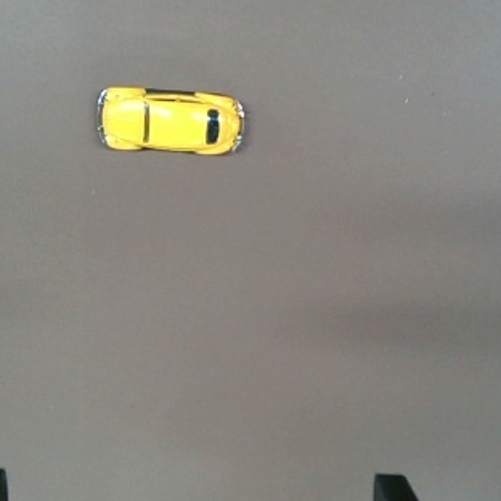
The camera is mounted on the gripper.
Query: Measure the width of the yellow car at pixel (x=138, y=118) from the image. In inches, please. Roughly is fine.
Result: 2
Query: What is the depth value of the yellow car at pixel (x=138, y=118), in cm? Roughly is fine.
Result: 46
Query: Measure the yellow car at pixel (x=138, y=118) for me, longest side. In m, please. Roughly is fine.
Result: 0.11
